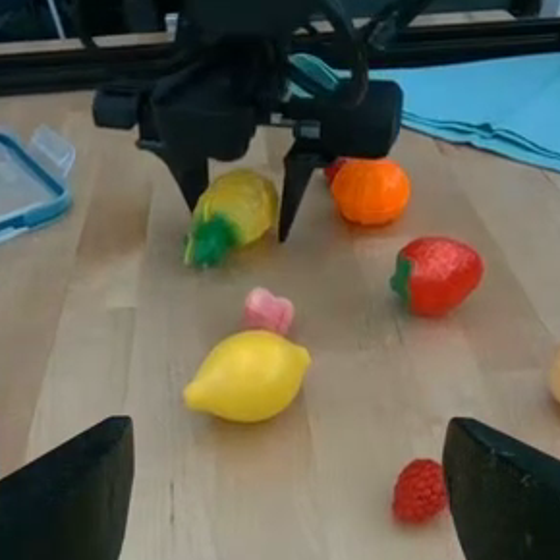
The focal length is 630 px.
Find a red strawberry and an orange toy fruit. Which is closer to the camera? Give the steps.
Red strawberry: at (420, 495), depth ≈ 26.0 cm
Orange toy fruit: at (369, 184), depth ≈ 41.8 cm
Compare the depths: 26.0 < 41.8
Answer: red strawberry
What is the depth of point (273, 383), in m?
0.290
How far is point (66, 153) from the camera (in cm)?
50.6
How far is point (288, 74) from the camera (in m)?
0.356
